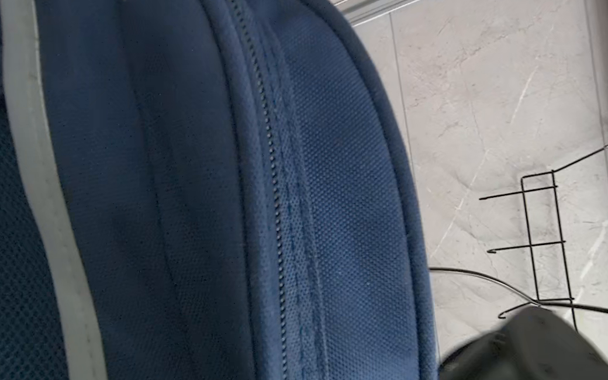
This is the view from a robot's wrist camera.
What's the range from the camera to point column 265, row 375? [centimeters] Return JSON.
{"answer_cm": 7.5}
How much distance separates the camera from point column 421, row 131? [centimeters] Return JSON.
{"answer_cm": 70.0}
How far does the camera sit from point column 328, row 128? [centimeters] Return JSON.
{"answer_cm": 10.7}
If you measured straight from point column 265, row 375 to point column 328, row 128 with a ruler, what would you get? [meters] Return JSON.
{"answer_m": 0.061}
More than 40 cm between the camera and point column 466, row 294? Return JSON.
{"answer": true}
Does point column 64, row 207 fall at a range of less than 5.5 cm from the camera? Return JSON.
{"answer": false}
